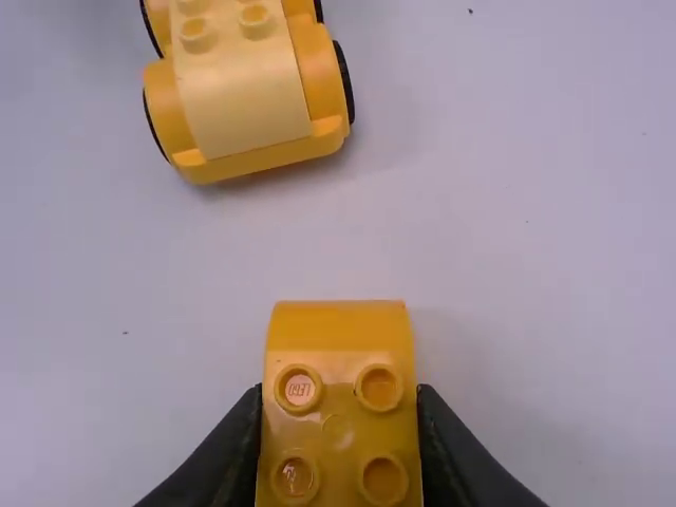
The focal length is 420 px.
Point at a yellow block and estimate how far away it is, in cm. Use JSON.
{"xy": [339, 448], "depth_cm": 7.8}
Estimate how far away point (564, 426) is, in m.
0.101
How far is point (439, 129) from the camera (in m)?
0.141
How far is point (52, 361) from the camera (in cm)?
11.7
